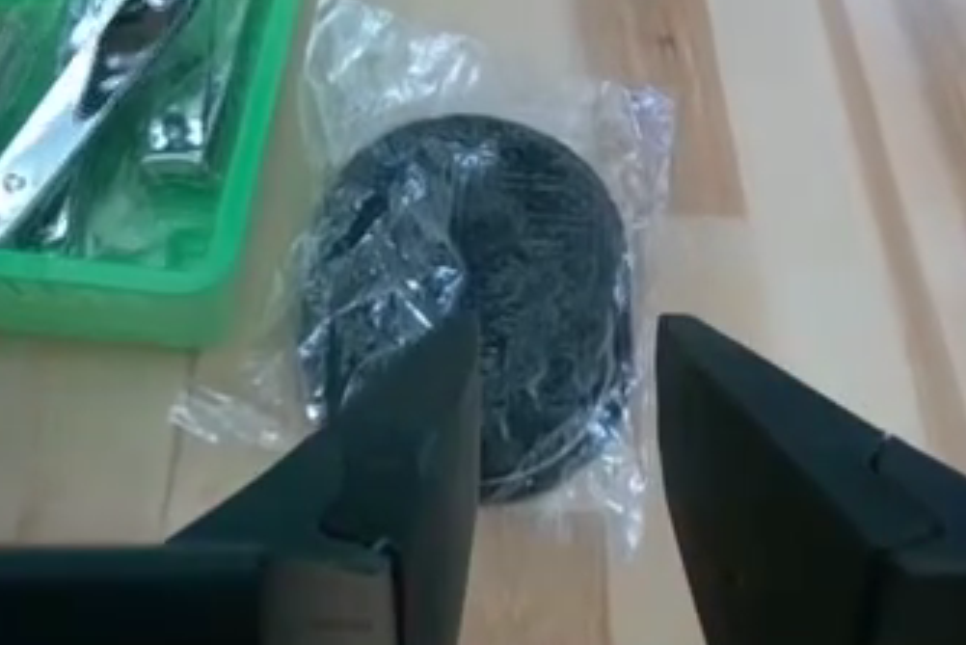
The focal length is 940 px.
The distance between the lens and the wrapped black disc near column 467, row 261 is twenty-one centimetres.
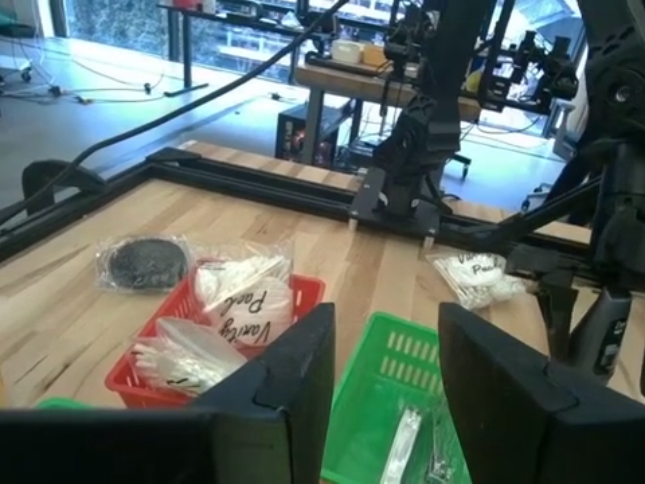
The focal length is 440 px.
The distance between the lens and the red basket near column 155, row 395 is twenty-five centimetres.
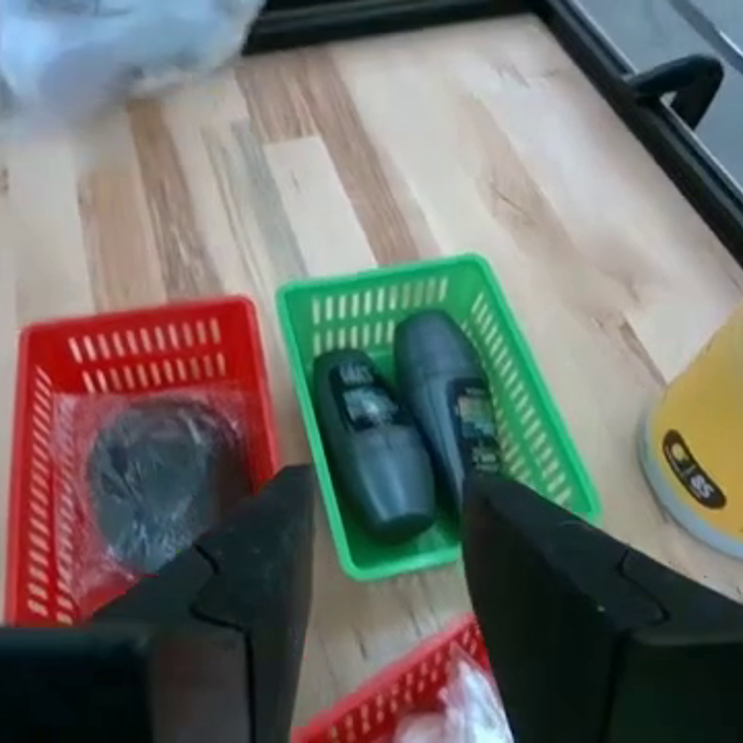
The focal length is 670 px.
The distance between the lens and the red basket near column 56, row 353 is thirty-three centimetres.
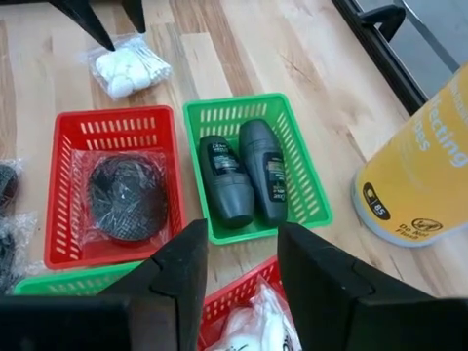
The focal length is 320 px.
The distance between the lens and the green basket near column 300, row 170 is thirty-two centimetres.
